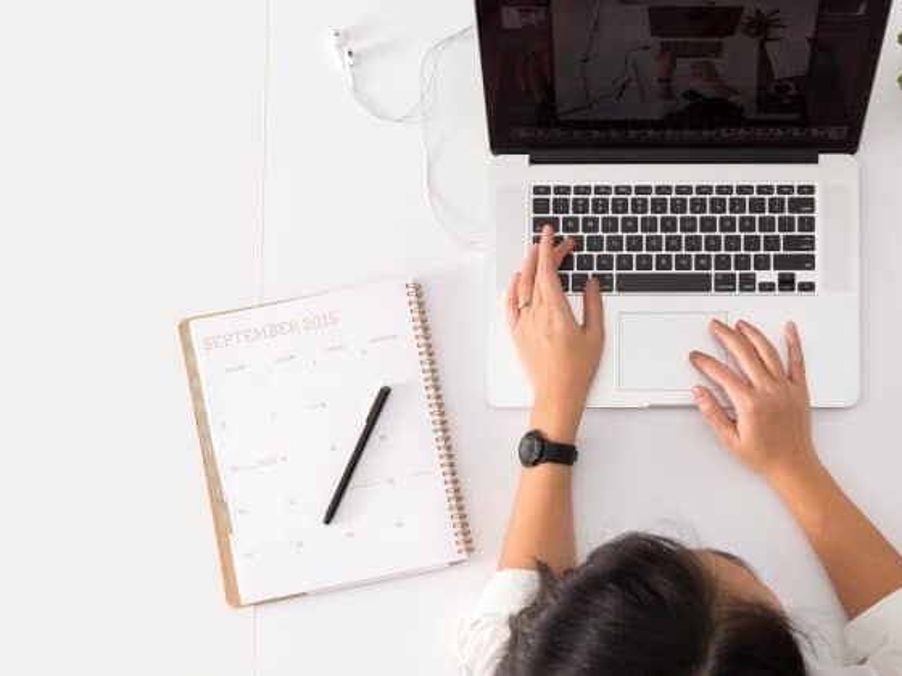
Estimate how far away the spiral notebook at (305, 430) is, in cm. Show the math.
Edges: (295, 297), (350, 586)
Real span across the view ~ 26.3 cm
Apparent span = sqrt((350 - 295)**2 + (586 - 297)**2) = 294 px
Focal length ~ 990 px
Depth = focal length * real span / apparent span = 990 * 26.3 / 294 = 88.6 cm
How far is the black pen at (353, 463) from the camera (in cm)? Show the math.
Edges: (386, 386), (327, 525)
Real span across the view ~ 13.4 cm
Apparent span = sqrt((386 - 327)**2 + (525 - 386)**2) = 151 px
Depth = focal length * real span / apparent span = 990 * 13.4 / 151 = 87.9 cm
